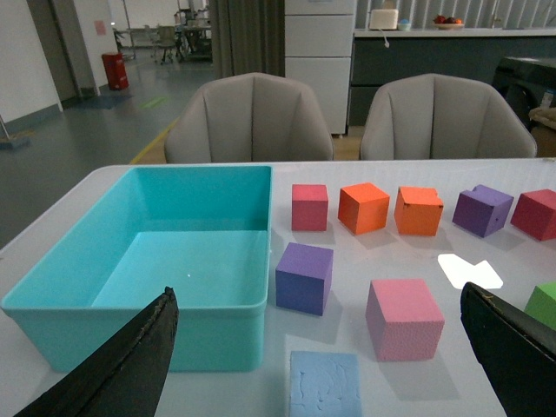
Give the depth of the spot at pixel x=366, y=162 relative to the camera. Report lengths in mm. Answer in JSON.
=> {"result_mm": 852}
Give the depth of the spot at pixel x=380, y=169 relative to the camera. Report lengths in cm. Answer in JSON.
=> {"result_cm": 81.4}
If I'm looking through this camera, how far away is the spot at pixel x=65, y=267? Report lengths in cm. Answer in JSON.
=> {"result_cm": 38.3}
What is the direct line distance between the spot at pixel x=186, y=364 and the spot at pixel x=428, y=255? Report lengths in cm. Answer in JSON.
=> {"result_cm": 37.7}
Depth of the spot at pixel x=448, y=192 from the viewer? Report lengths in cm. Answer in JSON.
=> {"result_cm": 71.0}
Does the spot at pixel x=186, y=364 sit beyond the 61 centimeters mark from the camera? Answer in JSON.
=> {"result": false}
